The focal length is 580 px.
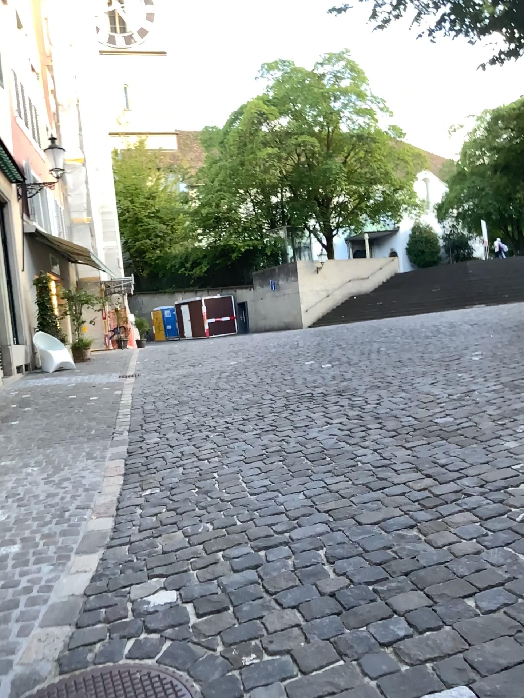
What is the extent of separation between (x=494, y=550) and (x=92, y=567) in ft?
6.19

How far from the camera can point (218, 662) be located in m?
2.02

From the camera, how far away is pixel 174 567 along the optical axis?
9.09ft

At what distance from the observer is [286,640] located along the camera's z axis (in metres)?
2.08

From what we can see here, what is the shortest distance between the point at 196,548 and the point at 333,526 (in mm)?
696

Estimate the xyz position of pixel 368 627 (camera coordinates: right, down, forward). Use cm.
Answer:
(38, 102, 208)

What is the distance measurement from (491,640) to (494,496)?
3.95ft

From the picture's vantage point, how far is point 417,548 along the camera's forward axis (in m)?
2.61

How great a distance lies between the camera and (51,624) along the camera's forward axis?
2420mm

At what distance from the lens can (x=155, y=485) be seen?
4.05m

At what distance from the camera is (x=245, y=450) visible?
15.2 feet

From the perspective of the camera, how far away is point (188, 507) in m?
3.54

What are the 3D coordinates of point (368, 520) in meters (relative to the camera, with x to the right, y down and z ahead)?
(0.54, 0.91, 2.96)

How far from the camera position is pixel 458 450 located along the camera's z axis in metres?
3.86

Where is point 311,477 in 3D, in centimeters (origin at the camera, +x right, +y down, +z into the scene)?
(33, 88, 377)
